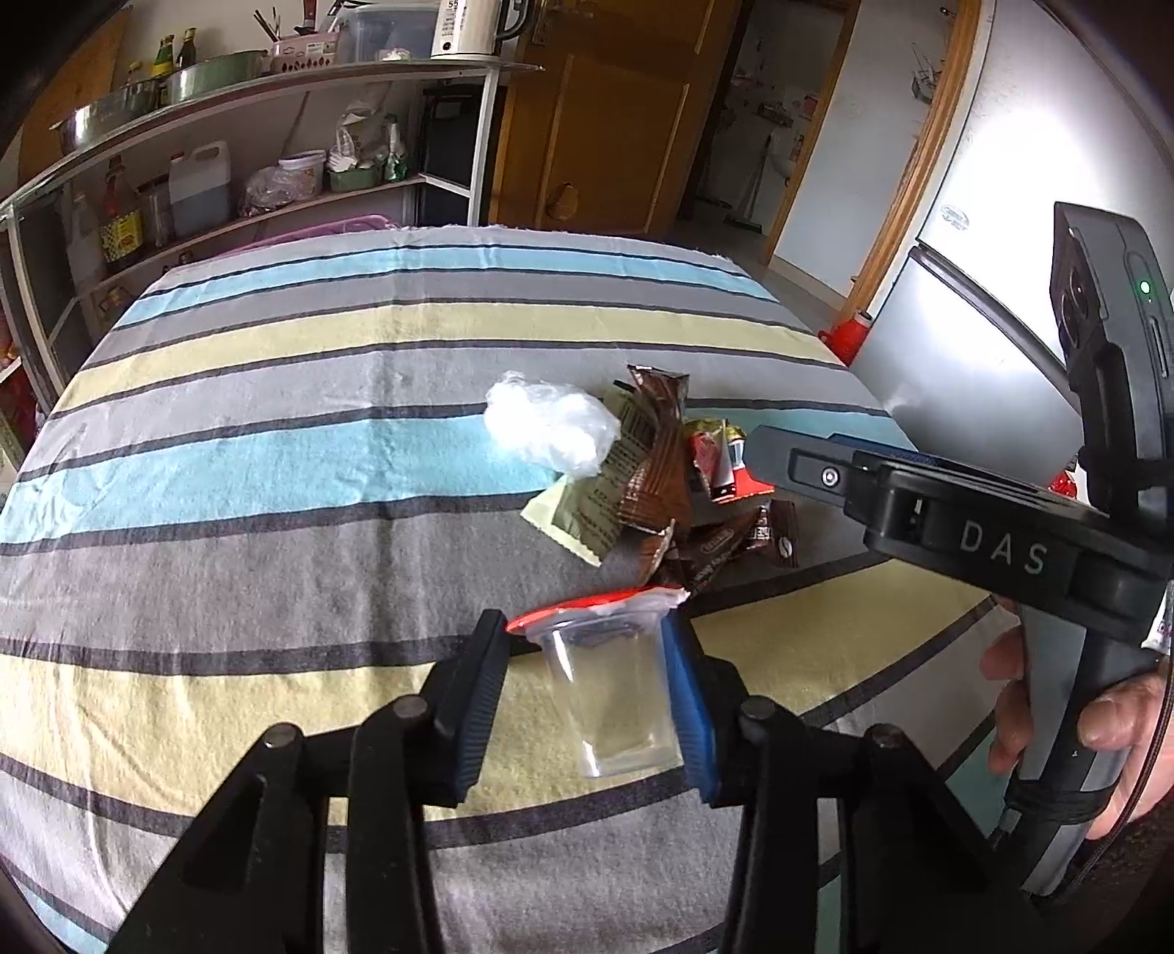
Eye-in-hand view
The estimated width of the white plastic bag located at (552, 425) is 2.7 centimetres.
The white plastic bag located at (552, 425) has a depth from the camera of 13.5 centimetres.
Looking through the camera, the striped cloth located at (263, 511) is about 13.2 centimetres away.
The striped cloth located at (263, 511) lies at a distance from the white plastic bag located at (552, 425) of about 10.7 centimetres.
